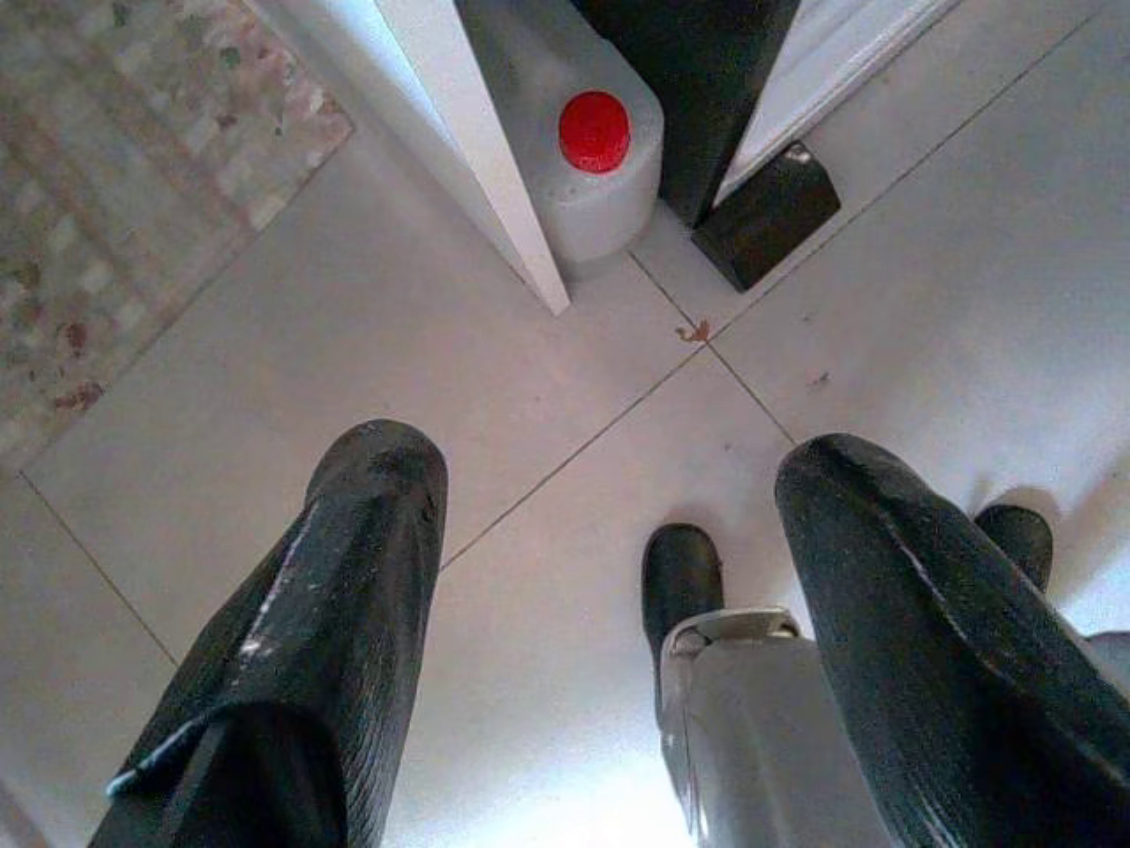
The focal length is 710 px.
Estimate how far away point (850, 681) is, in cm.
8.4
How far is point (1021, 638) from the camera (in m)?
0.06
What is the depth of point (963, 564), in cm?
6.8
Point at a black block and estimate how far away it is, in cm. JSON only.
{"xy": [763, 216], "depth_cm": 60.9}
